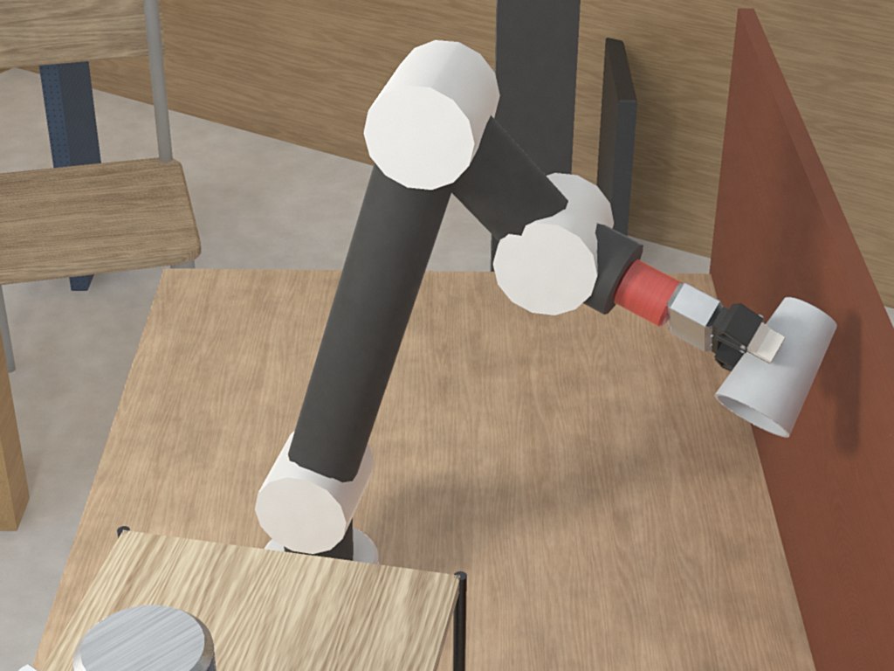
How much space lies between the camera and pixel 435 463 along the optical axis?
1.762 m

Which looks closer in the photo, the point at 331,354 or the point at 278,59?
the point at 331,354

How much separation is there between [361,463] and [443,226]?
2476mm

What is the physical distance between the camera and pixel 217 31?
4.329 m

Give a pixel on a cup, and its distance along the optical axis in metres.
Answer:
[785,371], 1.298 metres

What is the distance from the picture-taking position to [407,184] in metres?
1.270

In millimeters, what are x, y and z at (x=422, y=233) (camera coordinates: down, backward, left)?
(-86, -1320, 20)

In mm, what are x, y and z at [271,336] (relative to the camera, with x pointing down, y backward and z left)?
(2, -1987, 222)

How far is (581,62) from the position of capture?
376.8cm

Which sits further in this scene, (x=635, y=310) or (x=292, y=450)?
(x=292, y=450)

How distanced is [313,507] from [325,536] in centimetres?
3.4

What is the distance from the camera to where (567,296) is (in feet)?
4.444

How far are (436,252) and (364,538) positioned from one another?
90.20 inches

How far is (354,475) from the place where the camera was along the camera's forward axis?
149.8cm

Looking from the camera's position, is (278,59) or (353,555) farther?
(278,59)

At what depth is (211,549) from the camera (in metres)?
0.989

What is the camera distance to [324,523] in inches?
58.36

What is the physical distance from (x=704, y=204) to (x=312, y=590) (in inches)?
115.65
